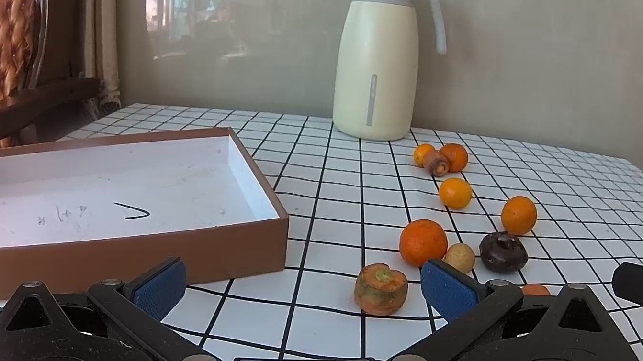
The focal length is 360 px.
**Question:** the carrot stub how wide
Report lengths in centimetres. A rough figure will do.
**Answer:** 4cm.

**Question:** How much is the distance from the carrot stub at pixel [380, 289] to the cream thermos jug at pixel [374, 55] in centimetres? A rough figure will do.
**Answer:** 39cm.

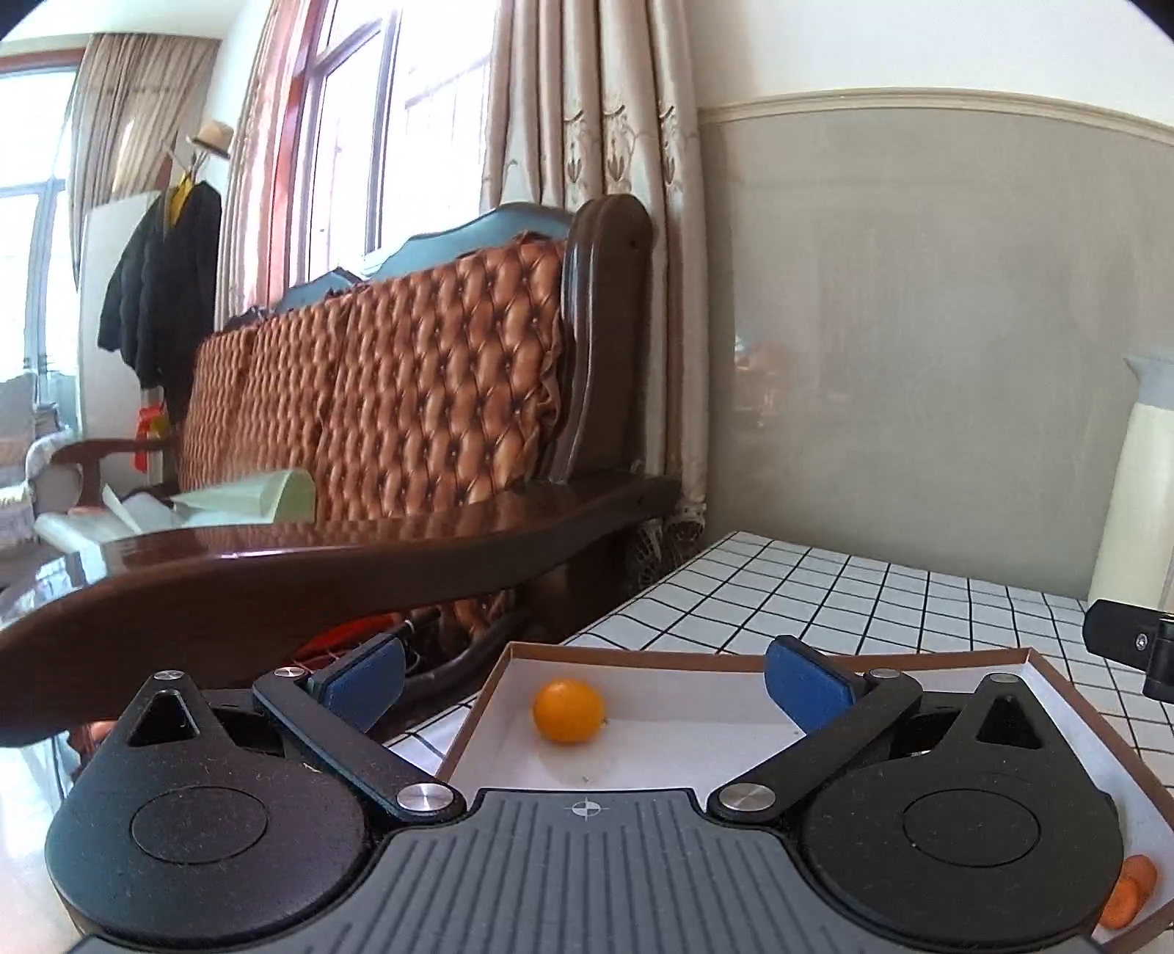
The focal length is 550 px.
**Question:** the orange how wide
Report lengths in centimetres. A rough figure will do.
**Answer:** 4cm.

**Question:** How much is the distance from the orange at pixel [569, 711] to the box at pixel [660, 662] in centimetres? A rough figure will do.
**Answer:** 6cm.

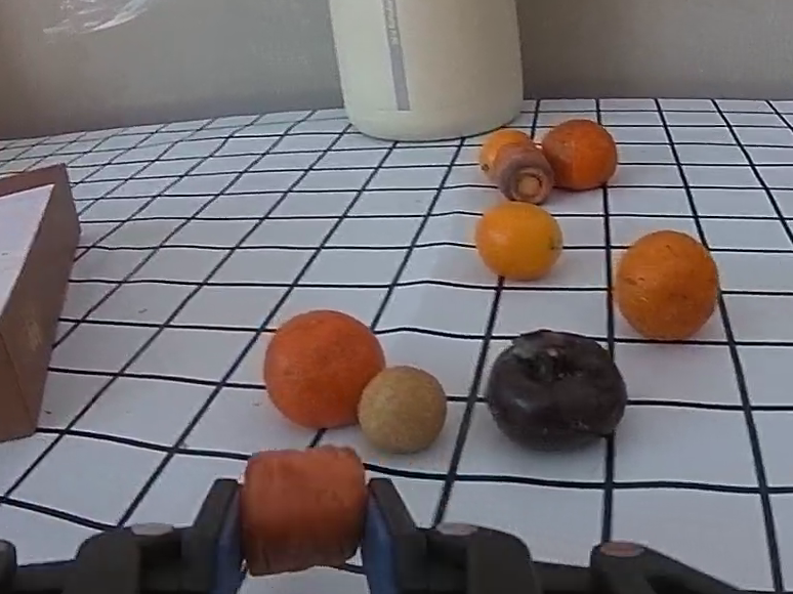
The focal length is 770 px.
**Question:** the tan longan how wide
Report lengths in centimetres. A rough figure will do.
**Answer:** 3cm.

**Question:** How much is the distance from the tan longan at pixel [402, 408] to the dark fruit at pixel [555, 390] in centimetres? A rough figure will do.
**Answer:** 5cm.

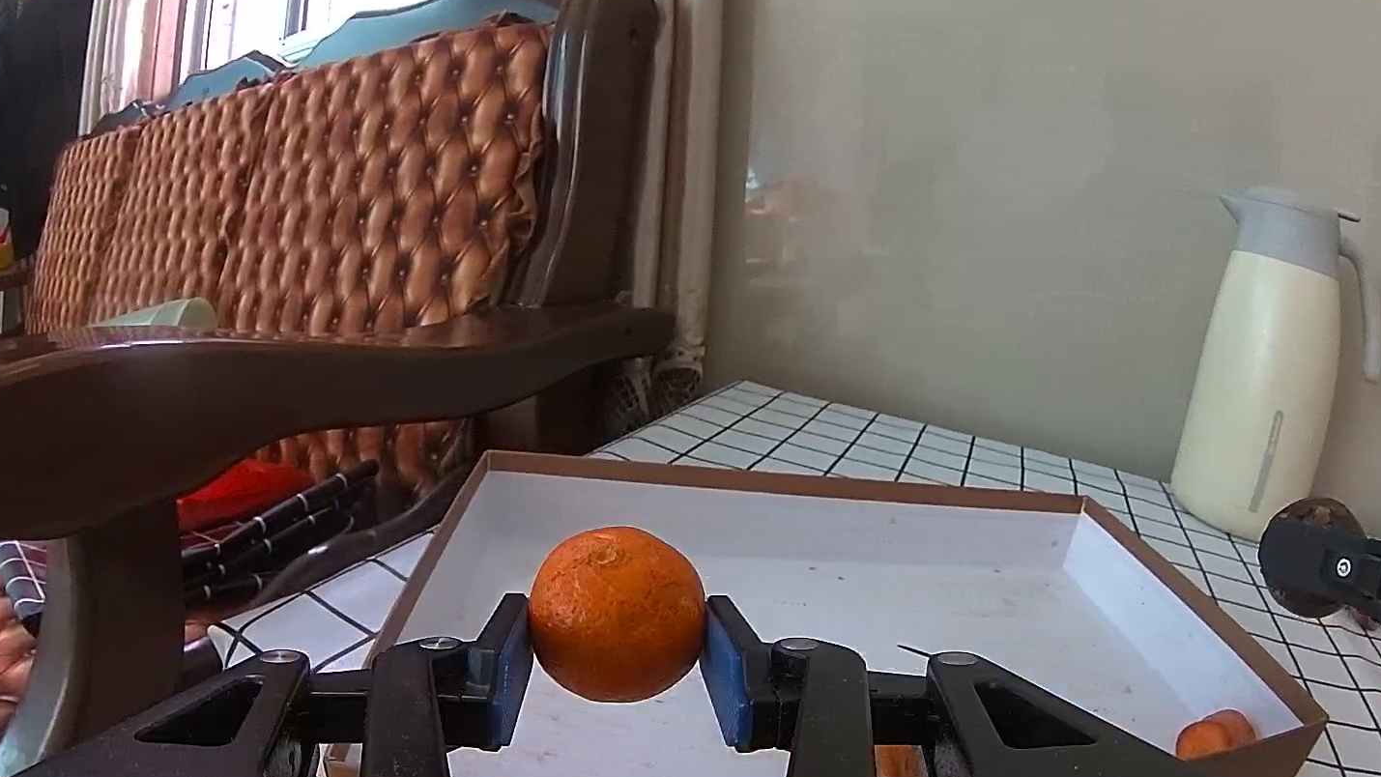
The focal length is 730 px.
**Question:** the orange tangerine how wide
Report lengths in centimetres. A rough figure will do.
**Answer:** 3cm.

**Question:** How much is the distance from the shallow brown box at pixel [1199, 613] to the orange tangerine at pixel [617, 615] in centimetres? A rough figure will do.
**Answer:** 28cm.

